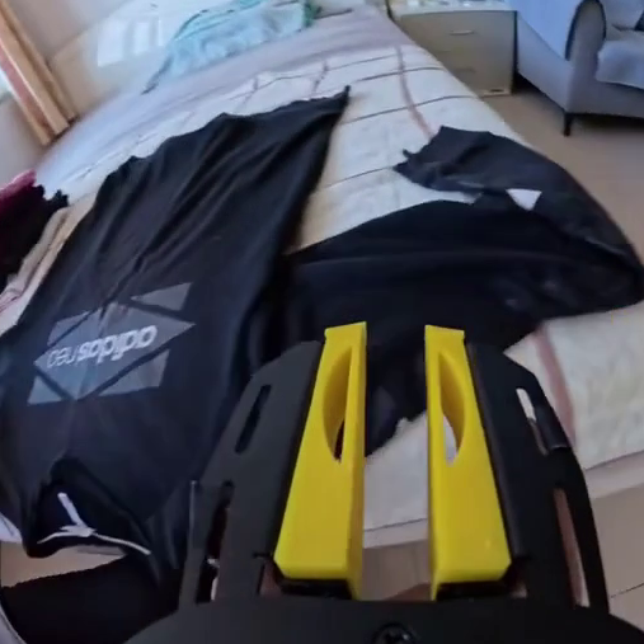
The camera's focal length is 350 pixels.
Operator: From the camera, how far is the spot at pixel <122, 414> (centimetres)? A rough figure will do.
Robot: 32
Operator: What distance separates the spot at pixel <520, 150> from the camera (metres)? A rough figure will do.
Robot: 0.33
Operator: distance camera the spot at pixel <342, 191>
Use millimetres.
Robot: 404
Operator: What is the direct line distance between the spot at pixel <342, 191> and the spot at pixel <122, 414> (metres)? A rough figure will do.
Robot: 0.33
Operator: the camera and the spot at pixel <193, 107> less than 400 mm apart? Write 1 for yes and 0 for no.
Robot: 0
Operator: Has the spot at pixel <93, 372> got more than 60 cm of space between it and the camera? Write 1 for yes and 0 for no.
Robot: 0
